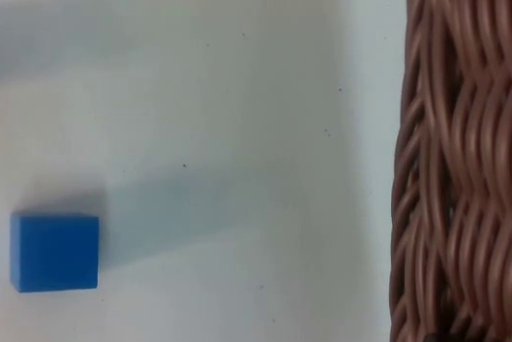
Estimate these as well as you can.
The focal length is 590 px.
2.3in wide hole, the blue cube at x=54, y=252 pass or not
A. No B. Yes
B.
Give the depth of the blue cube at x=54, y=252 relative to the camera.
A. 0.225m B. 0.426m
A.
